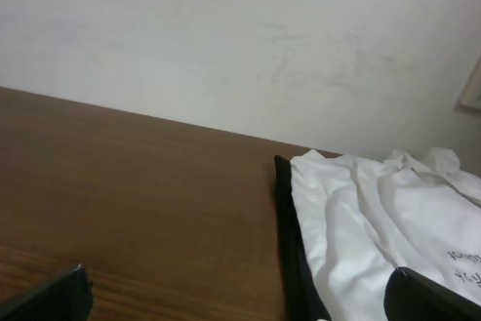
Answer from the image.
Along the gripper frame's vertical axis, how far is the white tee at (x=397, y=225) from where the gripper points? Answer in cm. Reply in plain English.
You'd move 15.2 cm down.
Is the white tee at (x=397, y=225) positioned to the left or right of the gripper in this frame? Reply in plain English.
My answer: right.
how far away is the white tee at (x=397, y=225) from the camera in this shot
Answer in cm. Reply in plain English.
Around 38.0 cm.
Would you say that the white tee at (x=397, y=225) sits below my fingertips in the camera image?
No.
